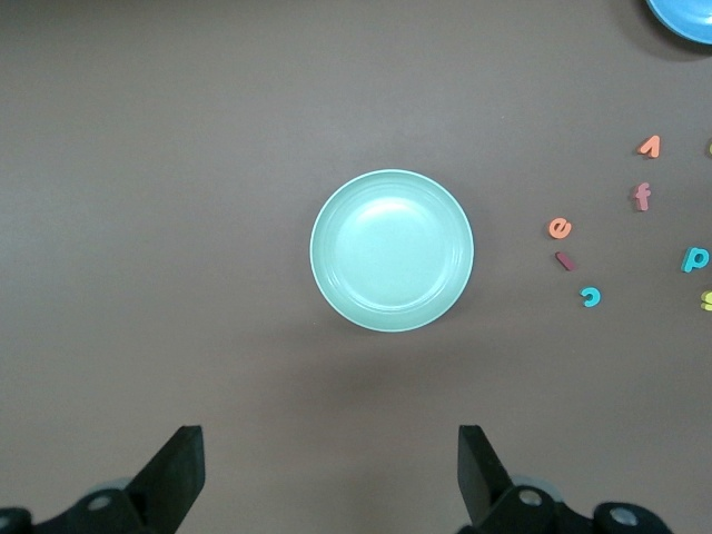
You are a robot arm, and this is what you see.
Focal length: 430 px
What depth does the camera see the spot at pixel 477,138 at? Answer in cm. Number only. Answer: 52.3
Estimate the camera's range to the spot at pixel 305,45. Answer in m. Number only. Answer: 0.518
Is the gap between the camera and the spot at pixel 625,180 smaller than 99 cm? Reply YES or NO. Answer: YES
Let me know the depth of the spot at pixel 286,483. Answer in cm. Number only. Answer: 59.5
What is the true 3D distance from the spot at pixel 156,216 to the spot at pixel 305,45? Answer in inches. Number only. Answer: 11.2
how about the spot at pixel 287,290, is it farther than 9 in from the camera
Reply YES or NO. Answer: YES
